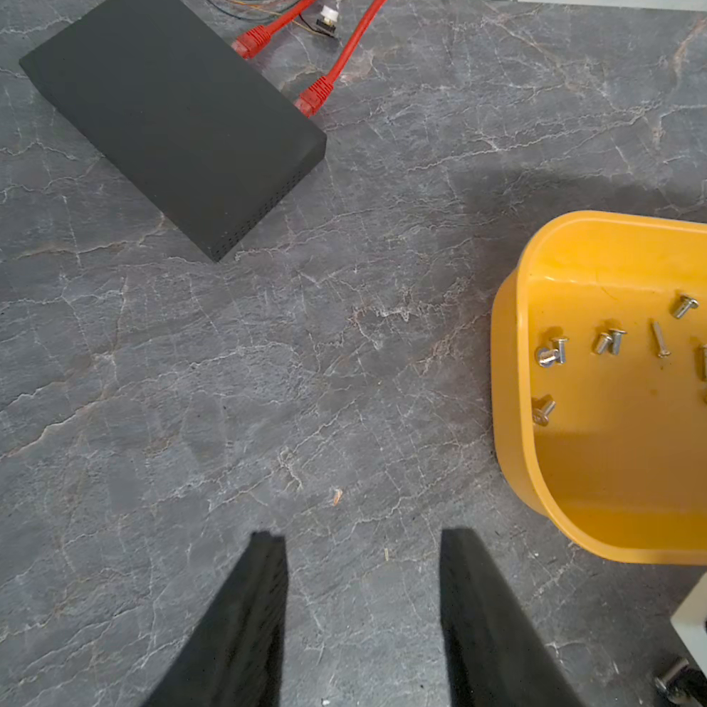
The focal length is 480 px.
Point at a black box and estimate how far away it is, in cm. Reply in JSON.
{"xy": [176, 110], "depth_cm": 28.5}
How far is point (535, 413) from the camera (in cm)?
28.9
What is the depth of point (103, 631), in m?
0.23
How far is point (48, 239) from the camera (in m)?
0.28
